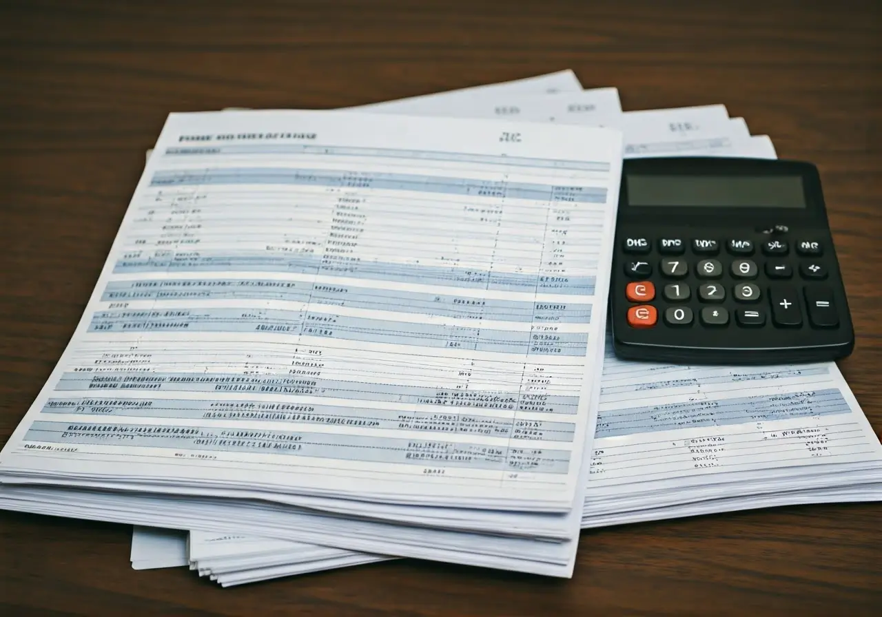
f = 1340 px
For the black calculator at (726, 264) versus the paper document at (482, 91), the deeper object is the paper document.
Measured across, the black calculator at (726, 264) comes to 102 millimeters.
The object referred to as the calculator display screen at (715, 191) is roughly 77 millimeters long.
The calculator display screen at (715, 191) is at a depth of 588 millimeters.
